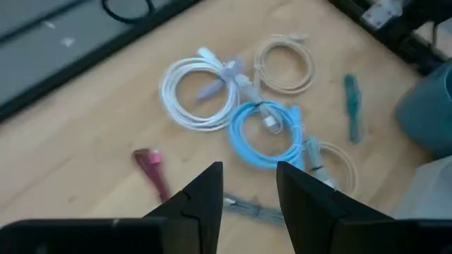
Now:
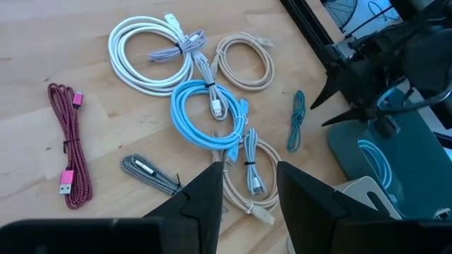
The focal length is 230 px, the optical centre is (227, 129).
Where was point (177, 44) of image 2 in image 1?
[219, 76]
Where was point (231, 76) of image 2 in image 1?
[275, 86]
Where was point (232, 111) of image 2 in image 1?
[286, 121]
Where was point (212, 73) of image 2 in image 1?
[257, 89]
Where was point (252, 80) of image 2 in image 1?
[296, 82]
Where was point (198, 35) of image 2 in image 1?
[235, 61]
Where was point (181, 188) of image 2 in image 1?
[262, 208]
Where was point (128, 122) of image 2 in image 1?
[200, 162]
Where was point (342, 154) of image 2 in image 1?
[414, 129]
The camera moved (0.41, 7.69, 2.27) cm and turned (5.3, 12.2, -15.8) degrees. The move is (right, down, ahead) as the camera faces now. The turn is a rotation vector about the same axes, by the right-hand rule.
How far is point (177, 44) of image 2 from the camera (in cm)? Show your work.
Match in image 1: (219, 76)
Lens distortion: small
With the camera's turn undone = (219, 76) rotated by (-5.3, -12.2, 15.8) degrees = (182, 90)
Disparity in y = 90 - 44 = 46 px
Pixels from centre = 90 - 129 = -39 px
Depth = (focal length × move down - pixels from centre × move ahead) / disparity = (230 × 7.69 - (-39) × 2.27) / 46 = (1768.7 - (-88.53)) / 46 = 1857.23 / 46 = 40.4 cm
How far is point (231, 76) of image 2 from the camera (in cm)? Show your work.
Match in image 1: (275, 86)
Lens distortion: small
With the camera's turn undone = (275, 86) rotated by (-5.3, -12.2, 15.8) degrees = (232, 116)
Disparity in y = 116 - 76 = 40 px
Pixels from centre = 116 - 129 = -13 px
Depth = (focal length × move down - pixels from centre × move ahead) / disparity = (230 × 7.69 - (-13) × 2.27) / 40 = (1768.7 - (-29.51)) / 40 = 1798.21 / 40 = 45.0 cm
